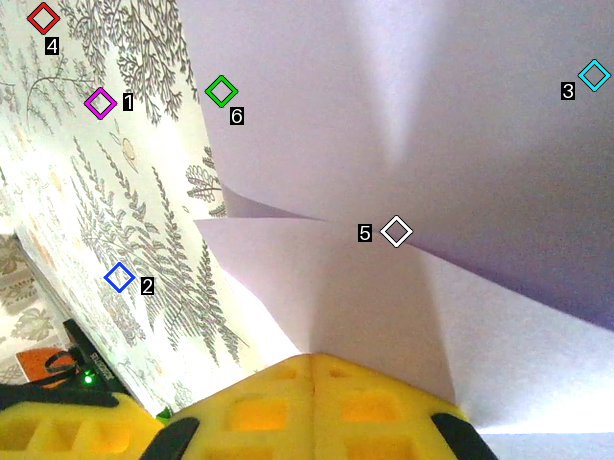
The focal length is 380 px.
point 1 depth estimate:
126 millimetres
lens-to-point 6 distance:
77 millimetres
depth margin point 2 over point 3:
162 millimetres
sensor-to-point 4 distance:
132 millimetres
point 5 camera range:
60 millimetres
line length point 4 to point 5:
151 millimetres
